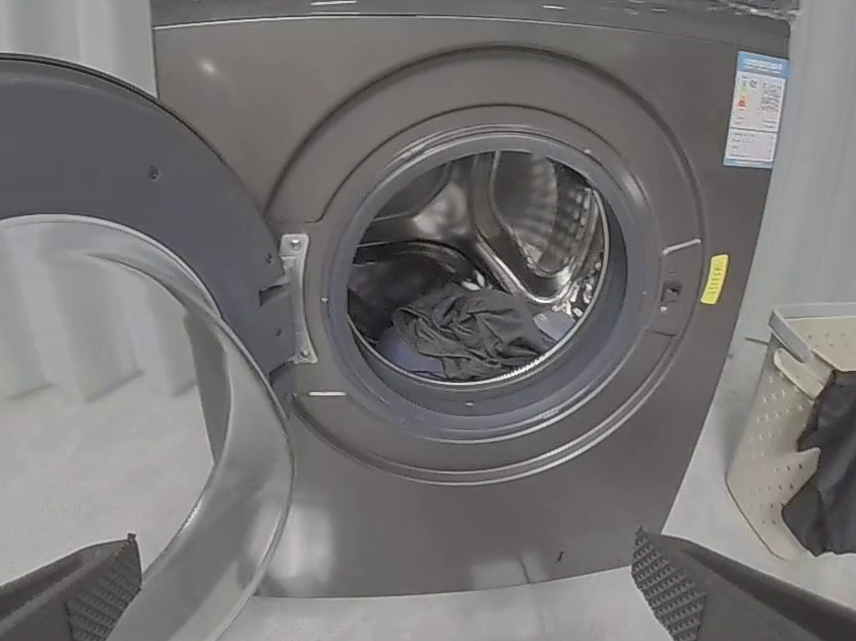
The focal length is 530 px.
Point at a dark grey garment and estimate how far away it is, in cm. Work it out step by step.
Position in the image: (481, 331)
Edges: (427, 356), (521, 303)
Size in pixels = √((521 - 427)² + (356 - 303)²) = 108 px
True size ≈ 14.1 cm
Depth = focal length × true size / size in pixels = 530 × 14.1 / 108 = 69.2 cm
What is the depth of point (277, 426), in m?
0.339
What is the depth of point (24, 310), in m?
1.022
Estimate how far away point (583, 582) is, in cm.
69.0
